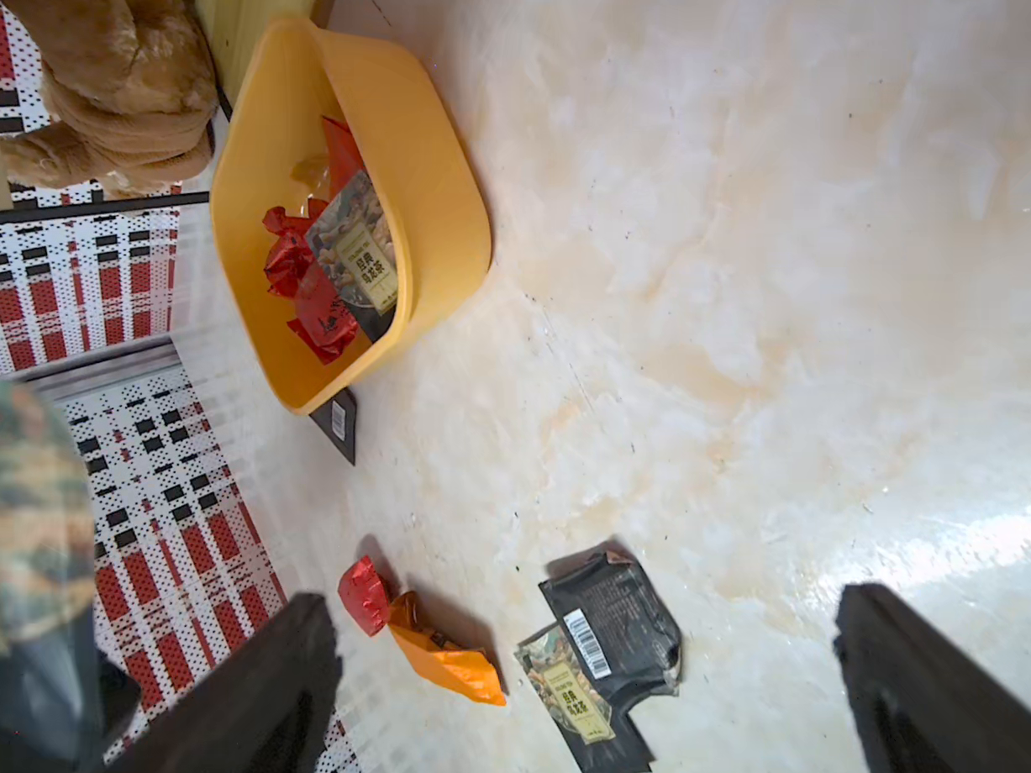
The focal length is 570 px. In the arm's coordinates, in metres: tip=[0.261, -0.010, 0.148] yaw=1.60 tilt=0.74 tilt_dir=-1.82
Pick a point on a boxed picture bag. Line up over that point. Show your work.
Boxed picture bag: pixel (357, 244)
Spot straight below the gripper: (855, 379)
Gap right in the image: about -0.280 m
Gap up in the image: about 0.018 m
Image right, in the arm's axes = (cos(yaw), sin(yaw)) = (cos(1.60), sin(1.60)) = (-0.029, 1.000)
Image up, in the arm's axes = (-sin(yaw), cos(yaw)) = (-1.000, -0.029)
Move = gap right * image right + gap up * image up = -0.280 * (-0.029, 1.000) + 0.018 * (-1.000, -0.029) = (-0.010, -0.281) m
Target = tip + move = (0.261, -0.010) + (-0.010, -0.281) = (0.251, -0.291) m
Length of the move = sqrt((-0.010)^2 + (-0.281)^2) = 0.281 m
Lined up to begin with (within 0.02 m)? 0.281 >= 0.02, so no
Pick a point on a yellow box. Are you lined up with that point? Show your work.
Yellow box: pixel (422, 114)
Spot straight below the gripper: (855, 379)
Gap right in the image: about -0.201 m
Gap up in the image: about 0.087 m
Image right, in the arm's axes = (cos(yaw), sin(yaw)) = (cos(1.60), sin(1.60)) = (-0.029, 1.000)
Image up, in the arm's axes = (-sin(yaw), cos(yaw)) = (-1.000, -0.029)
Move = gap right * image right + gap up * image up = -0.201 * (-0.029, 1.000) + 0.087 * (-1.000, -0.029) = (-0.081, -0.204) m
Target = tip + move = (0.261, -0.010) + (-0.081, -0.204) = (0.180, -0.214) m
Length of the move = sqrt((-0.081)^2 + (-0.204)^2) = 0.219 m
Lined up (within 0.02 m)? 0.219 >= 0.02, so no
